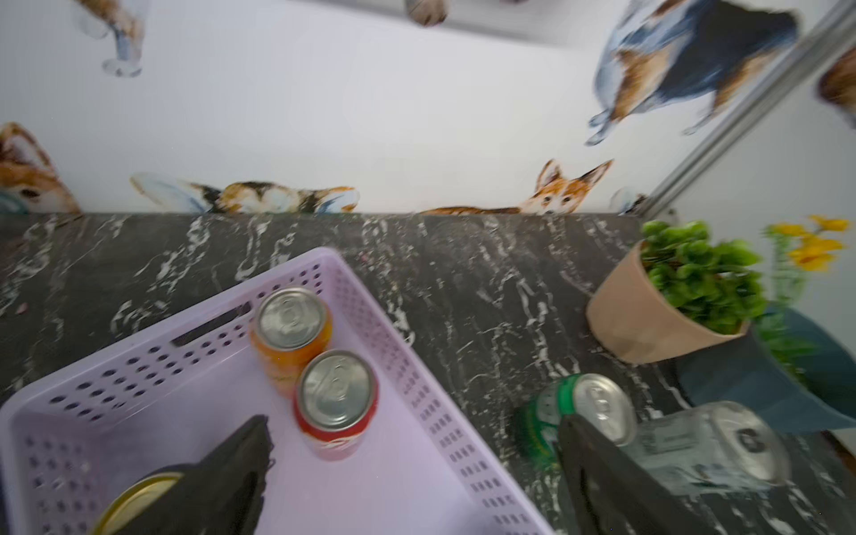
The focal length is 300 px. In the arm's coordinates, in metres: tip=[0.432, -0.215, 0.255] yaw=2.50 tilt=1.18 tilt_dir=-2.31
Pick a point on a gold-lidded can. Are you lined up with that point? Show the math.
Gold-lidded can: at (138, 497)
Spot straight below the gripper: (358, 497)
Error right in the image ≈ -0.128 m
Error up in the image ≈ -0.009 m
Image right, in the arm's axes = (cos(yaw), sin(yaw)) = (cos(2.50), sin(2.50)) = (-0.801, 0.598)
Image up, in the arm's axes = (-sin(yaw), cos(yaw)) = (-0.598, -0.801)
Move = error right · image right + error up · image up = -0.128 · (-0.801, 0.598) + (-0.009) · (-0.598, -0.801) = (0.108, -0.069) m
New position = tip + move = (0.432, -0.215) + (0.108, -0.069) = (0.540, -0.284) m
Distance to move = √(0.108² + (-0.069)²) = 0.128 m
Lined up (within 0.02 m)? 0.128 ≥ 0.02, so no
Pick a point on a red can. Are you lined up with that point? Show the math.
Red can: at (335, 402)
Spot straight below the gripper: (358, 497)
Error right in the image ≈ -0.030 m
Error up in the image ≈ 0.044 m
Image right, in the arm's axes = (cos(yaw), sin(yaw)) = (cos(2.50), sin(2.50)) = (-0.801, 0.598)
Image up, in the arm's axes = (-sin(yaw), cos(yaw)) = (-0.598, -0.801)
Move = error right · image right + error up · image up = -0.030 · (-0.801, 0.598) + 0.044 · (-0.598, -0.801) = (-0.002, -0.053) m
New position = tip + move = (0.432, -0.215) + (-0.002, -0.053) = (0.430, -0.268) m
Distance to move = √((-0.002)² + (-0.053)²) = 0.053 m
Lined up (within 0.02 m)? 0.053 ≥ 0.02, so no
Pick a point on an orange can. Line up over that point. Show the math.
Orange can: at (292, 333)
Spot straight below the gripper: (358, 497)
Error right in the image ≈ -0.071 m
Error up in the image ≈ 0.089 m
Image right, in the arm's axes = (cos(yaw), sin(yaw)) = (cos(2.50), sin(2.50)) = (-0.801, 0.598)
Image up, in the arm's axes = (-sin(yaw), cos(yaw)) = (-0.598, -0.801)
Move = error right · image right + error up · image up = -0.071 · (-0.801, 0.598) + 0.089 · (-0.598, -0.801) = (0.004, -0.114) m
New position = tip + move = (0.432, -0.215) + (0.004, -0.114) = (0.436, -0.329) m
Distance to move = √(0.004² + (-0.114)²) = 0.114 m
Already lined up (within 0.02 m)? 0.114 ≥ 0.02, so no
